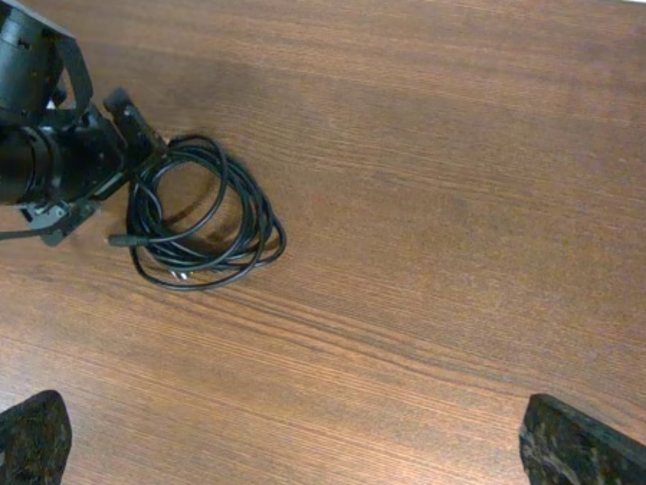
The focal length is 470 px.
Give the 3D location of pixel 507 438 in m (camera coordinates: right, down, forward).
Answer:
(0.152, 0.163, 0.394)

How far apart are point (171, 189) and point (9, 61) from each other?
23.2cm

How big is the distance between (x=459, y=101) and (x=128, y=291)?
38.0 centimetres

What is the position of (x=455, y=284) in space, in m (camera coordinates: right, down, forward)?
(0.119, 0.038, 0.431)

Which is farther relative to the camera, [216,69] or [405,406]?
[216,69]

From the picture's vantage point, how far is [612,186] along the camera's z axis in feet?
1.48

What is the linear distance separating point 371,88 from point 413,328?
0.816 ft

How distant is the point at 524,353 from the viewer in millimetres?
412

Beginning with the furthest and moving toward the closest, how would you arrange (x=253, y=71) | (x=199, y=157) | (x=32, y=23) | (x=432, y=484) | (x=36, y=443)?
1. (x=253, y=71)
2. (x=199, y=157)
3. (x=432, y=484)
4. (x=32, y=23)
5. (x=36, y=443)

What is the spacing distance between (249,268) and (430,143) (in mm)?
217

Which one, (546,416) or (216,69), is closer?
(546,416)

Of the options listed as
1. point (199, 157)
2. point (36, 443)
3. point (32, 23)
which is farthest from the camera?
point (199, 157)

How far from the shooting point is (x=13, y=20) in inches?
9.21

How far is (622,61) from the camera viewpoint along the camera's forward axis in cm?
48.7

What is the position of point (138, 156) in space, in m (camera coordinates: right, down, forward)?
(-0.149, -0.070, 0.368)

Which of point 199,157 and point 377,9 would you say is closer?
point 199,157

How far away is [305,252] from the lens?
1.457ft

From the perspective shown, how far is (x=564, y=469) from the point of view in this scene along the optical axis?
0.08 m

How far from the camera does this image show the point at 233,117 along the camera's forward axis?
1.600 ft

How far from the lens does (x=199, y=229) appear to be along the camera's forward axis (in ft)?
1.42

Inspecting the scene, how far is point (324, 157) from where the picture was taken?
47.1 centimetres

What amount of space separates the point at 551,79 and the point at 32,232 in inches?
19.96

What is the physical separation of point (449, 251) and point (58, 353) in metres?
0.38
